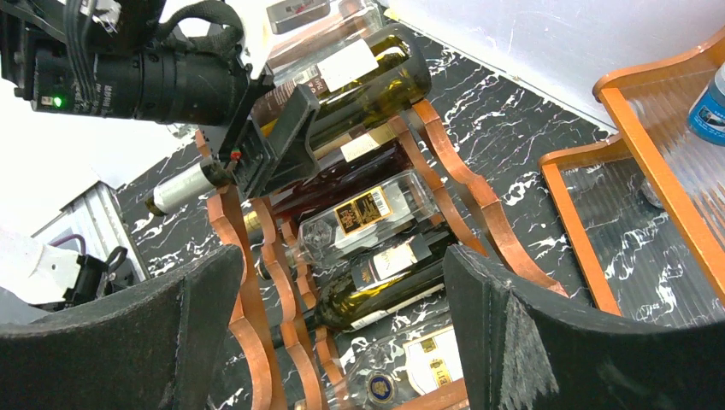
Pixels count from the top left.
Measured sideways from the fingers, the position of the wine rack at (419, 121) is six centimetres right.
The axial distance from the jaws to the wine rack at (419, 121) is nineteen centimetres.
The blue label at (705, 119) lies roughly forty-two centimetres from the fingertips.
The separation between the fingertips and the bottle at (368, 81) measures twenty centimetres.
